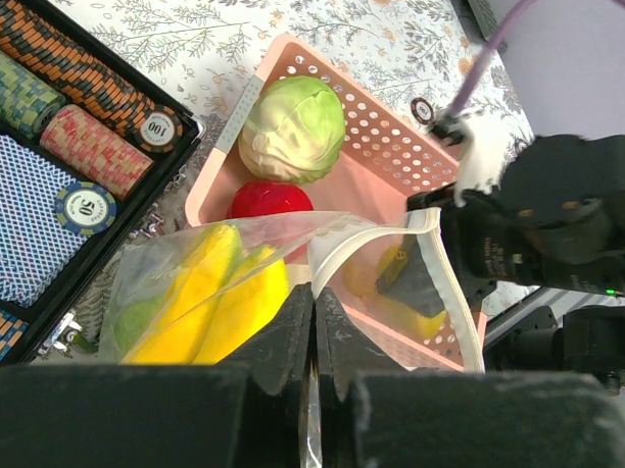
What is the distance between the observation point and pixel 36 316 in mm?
282

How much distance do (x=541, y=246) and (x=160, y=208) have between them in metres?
0.29

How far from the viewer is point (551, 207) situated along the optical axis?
220mm

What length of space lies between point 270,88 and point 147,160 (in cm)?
11.3

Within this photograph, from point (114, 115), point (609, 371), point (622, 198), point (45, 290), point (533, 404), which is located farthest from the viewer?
point (609, 371)

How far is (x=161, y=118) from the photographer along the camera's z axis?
0.37 meters

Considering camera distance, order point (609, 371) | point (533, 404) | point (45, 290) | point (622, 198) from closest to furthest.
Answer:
point (533, 404), point (622, 198), point (45, 290), point (609, 371)

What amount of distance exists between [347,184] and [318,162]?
0.12m

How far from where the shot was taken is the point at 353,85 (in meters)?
0.41

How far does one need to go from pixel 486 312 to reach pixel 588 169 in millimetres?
365

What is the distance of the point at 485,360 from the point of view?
515 mm

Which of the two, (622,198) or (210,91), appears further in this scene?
(210,91)

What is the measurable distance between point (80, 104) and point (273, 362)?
326mm

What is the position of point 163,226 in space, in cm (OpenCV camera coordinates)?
(-12.3, -0.6, 36.5)

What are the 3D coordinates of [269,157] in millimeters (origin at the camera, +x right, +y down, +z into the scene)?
(-36, -63, 364)

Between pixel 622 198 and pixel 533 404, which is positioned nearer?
pixel 533 404

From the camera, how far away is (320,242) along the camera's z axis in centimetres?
14.9

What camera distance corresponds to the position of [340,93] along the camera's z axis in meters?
0.43

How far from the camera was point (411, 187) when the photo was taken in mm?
517

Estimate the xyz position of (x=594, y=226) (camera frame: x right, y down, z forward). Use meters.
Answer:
(0.145, -0.004, 0.222)

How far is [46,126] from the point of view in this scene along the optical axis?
0.997 feet

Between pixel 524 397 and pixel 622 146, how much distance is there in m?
0.23

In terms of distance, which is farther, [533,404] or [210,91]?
[210,91]
